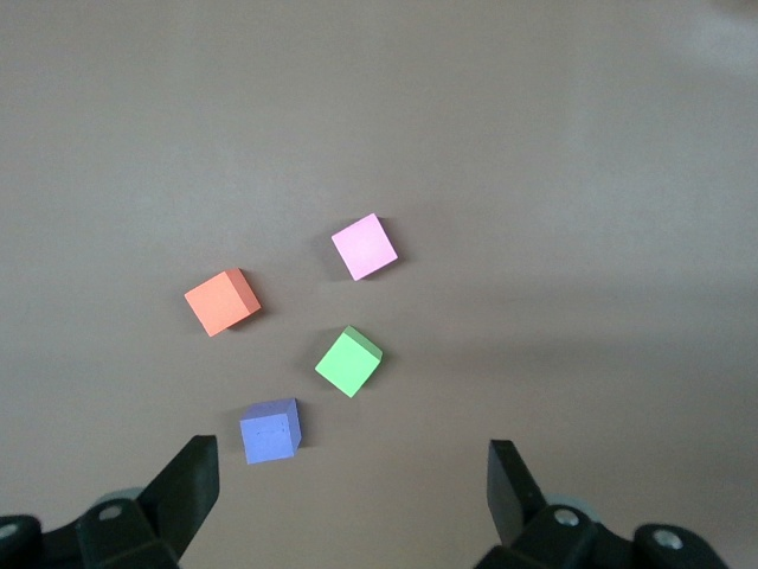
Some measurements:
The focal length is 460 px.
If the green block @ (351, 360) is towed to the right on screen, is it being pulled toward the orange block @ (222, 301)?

no

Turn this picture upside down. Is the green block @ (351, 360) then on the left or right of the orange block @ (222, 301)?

left

